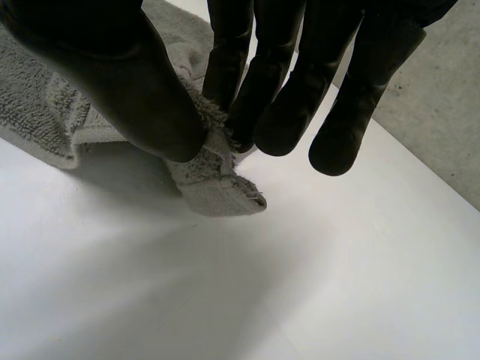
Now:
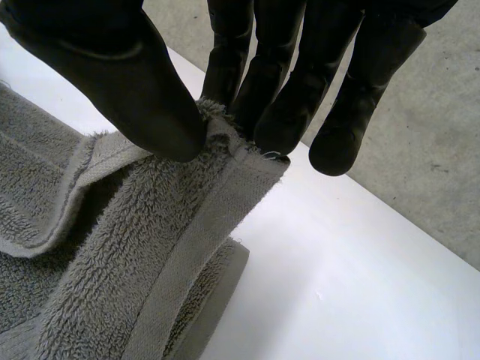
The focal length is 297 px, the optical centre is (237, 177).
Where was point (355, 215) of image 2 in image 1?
[410, 180]
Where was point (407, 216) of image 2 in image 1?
[464, 194]
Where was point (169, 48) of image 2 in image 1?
hidden
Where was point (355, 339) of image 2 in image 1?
[405, 267]
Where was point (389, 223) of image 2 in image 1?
[444, 195]
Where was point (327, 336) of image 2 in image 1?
[379, 258]
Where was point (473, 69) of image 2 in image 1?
out of view
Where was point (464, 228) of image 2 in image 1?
out of view
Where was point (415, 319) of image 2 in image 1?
[463, 271]
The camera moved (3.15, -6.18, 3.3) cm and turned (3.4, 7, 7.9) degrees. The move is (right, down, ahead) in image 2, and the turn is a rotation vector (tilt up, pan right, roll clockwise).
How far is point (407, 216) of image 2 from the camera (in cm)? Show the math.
Same point in image 1: (464, 194)
Lens distortion: small
Corrected for the turn = (464, 194) rotated by (-3.4, -7, -7.9) degrees = (413, 183)
Disparity in y = 183 - 216 = -33 px
Pixels from centre = 183 - 177 = 6 px
Depth = (focal length * move down - pixels from centre * move ahead) / disparity = (297 * (-6.18) - 6 * 3.3) / (-33) = (-1835.46 - 19.8) / (-33) = -1855.26 / (-33) = 56.2 cm
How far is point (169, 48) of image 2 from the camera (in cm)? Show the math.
Same point in image 1: hidden, so can't triangulate
Depth by eye ≈ 77.9 cm
